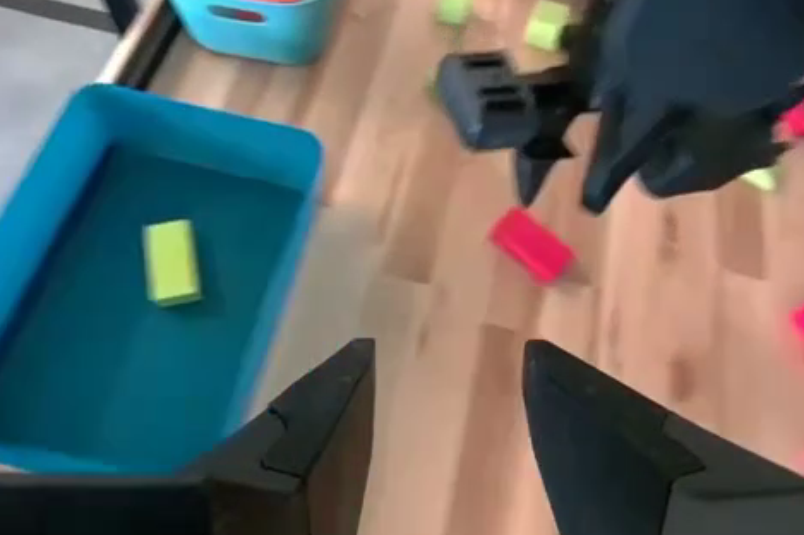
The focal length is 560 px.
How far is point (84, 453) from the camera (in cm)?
35.7
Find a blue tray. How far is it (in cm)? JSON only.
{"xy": [64, 378], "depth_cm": 37.4}
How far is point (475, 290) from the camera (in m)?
0.425
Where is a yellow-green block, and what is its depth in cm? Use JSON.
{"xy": [170, 239], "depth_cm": 40.4}
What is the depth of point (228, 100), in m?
0.481
